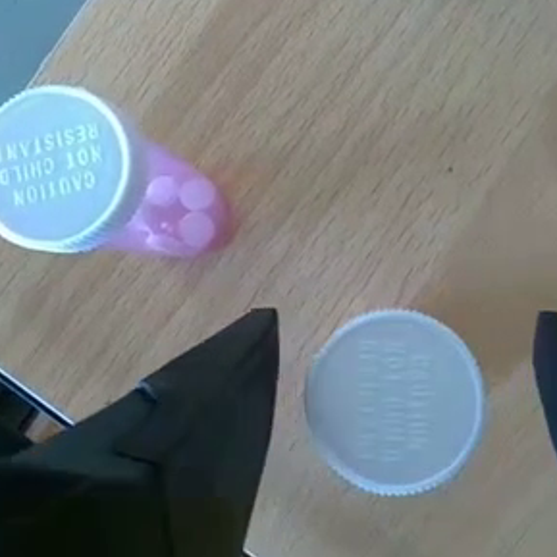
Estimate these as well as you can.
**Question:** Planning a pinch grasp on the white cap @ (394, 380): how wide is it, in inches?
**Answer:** About 1.0 in.

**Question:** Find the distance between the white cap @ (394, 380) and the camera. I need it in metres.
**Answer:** About 0.089 m.

